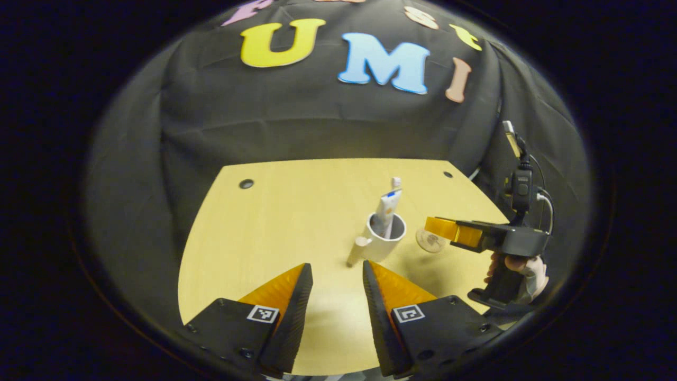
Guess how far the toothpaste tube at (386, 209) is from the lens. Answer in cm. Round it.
Approximately 32 centimeters.
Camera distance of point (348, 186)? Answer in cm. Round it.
The camera is 63 centimeters from point (348, 186).
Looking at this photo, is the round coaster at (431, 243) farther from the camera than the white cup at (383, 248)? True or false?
true
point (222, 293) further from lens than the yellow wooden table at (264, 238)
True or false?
false
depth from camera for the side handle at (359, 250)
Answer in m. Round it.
That's 0.30 meters.
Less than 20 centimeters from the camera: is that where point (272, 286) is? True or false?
true
